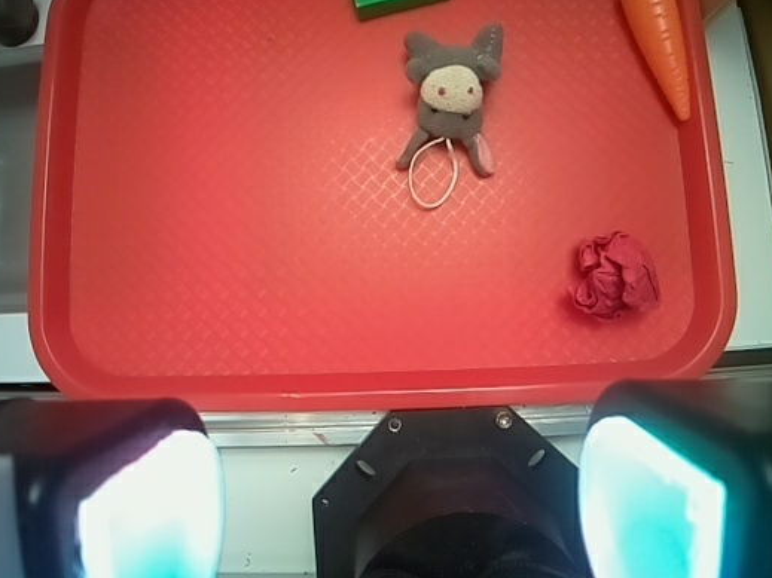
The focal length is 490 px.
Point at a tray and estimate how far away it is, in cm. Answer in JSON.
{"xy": [229, 231], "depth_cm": 29.3}
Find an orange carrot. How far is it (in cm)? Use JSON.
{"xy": [656, 23], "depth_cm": 27.6}
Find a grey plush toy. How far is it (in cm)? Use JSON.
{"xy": [449, 97], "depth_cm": 26.2}
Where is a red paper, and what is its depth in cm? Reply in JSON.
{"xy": [615, 275], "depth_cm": 24.6}
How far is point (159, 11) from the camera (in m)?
0.31
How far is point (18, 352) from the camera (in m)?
0.29
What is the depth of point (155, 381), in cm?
28.4
